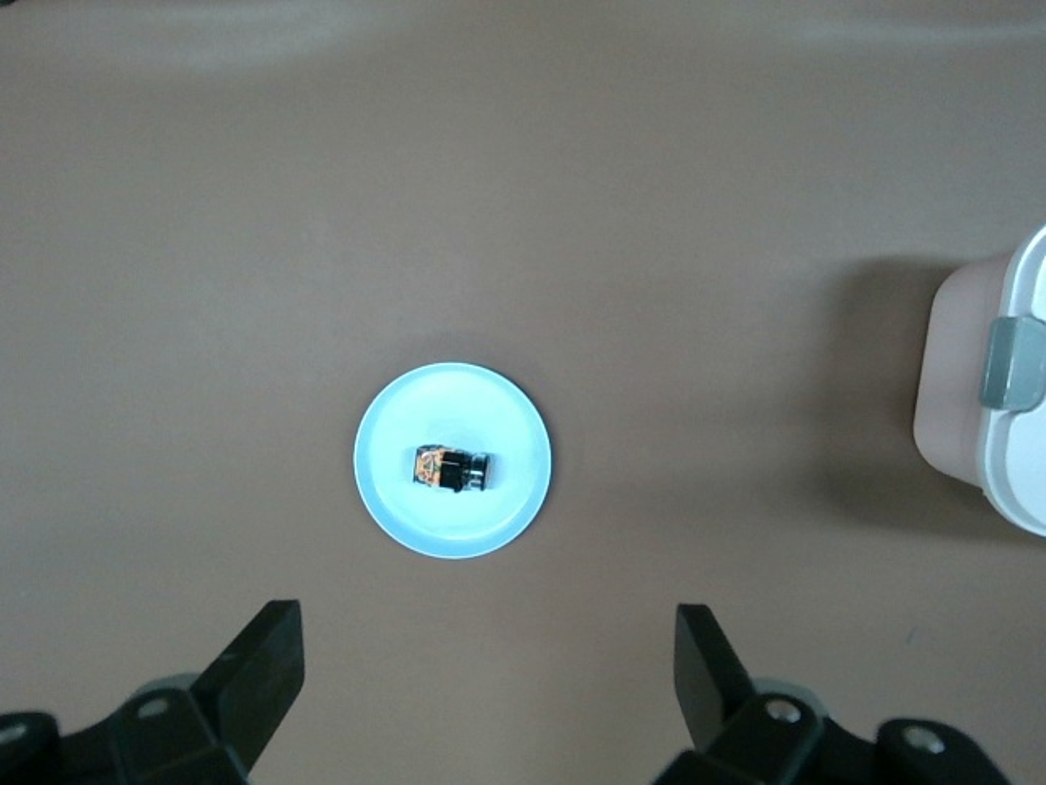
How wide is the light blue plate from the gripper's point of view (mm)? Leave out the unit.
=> 189
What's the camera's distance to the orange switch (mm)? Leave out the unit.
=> 580
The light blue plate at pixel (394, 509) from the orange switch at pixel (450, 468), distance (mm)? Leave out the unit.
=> 82
